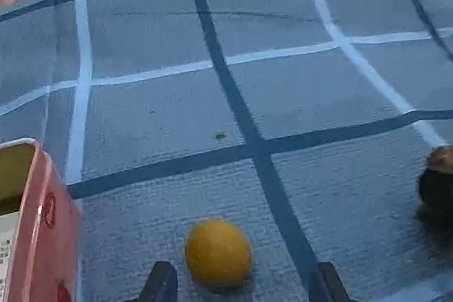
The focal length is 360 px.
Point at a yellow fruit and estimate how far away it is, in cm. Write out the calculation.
Position in the image: (218, 257)
Edges: (184, 253), (251, 253)
Size in the image = 251 − 184 = 67 px
Physical size ≈ 2.6 cm
Distance = focal length × physical size ÷ size in the image = 360 × 2.6 ÷ 67 = 14.0 cm
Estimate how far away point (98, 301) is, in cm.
14.1
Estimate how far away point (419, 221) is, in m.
0.160
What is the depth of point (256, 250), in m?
0.156
